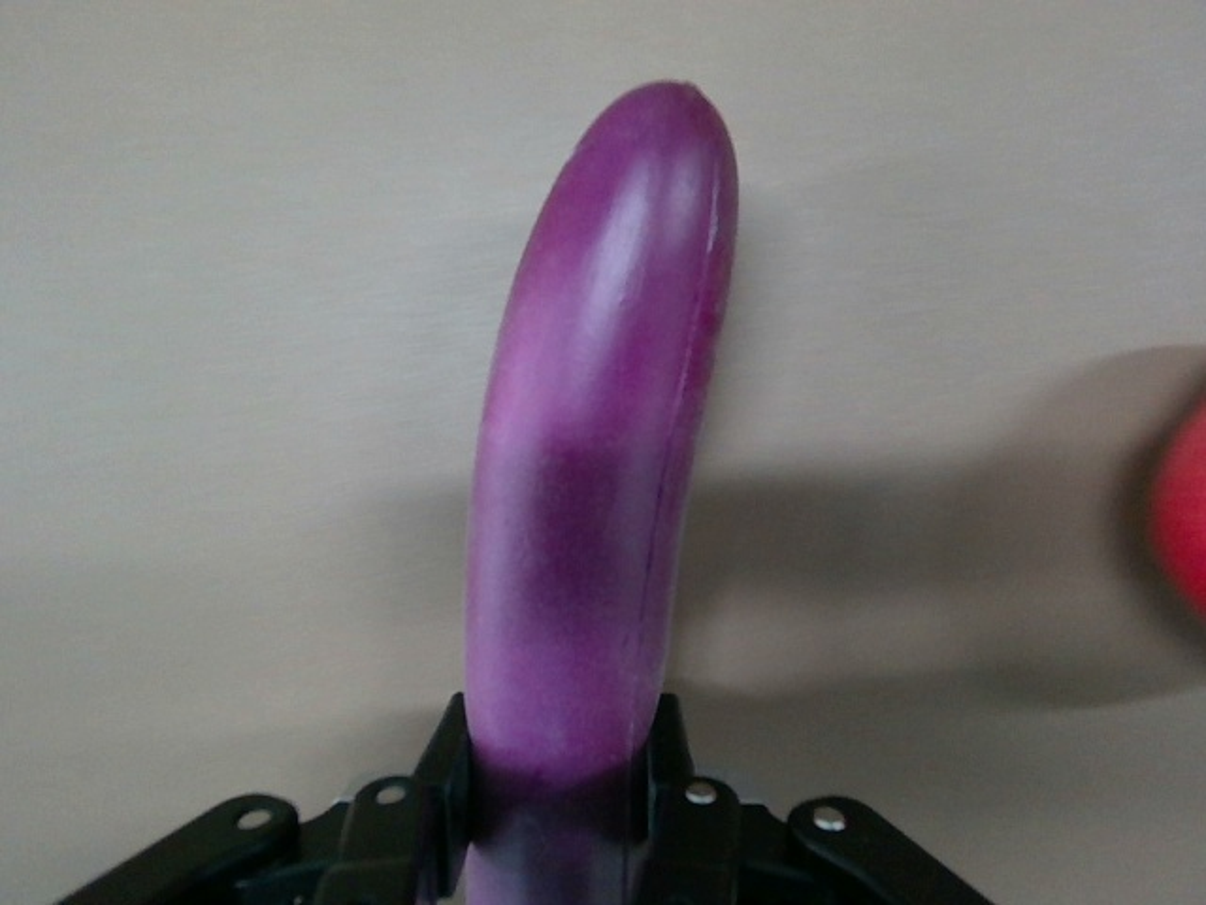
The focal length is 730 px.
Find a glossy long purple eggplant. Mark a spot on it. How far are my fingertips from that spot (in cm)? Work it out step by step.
Where the fingertips would meet: pixel (563, 737), depth ≈ 16.4 cm
Glossy long purple eggplant: pixel (605, 349), depth ≈ 10.8 cm
Ahead = object depth - fingertip depth = 10.8 - 16.4 = -5.6 cm
Right of the fingertips ≈ 1.0 cm
Down from the fingertips ≈ -7.9 cm
Total distance = √(ahead² + right² + down²) = √((-5.6)² + 1.0² + (-7.9)²) = 9.7 cm
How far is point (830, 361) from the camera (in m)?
0.162
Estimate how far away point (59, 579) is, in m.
0.174
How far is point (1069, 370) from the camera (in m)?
0.160
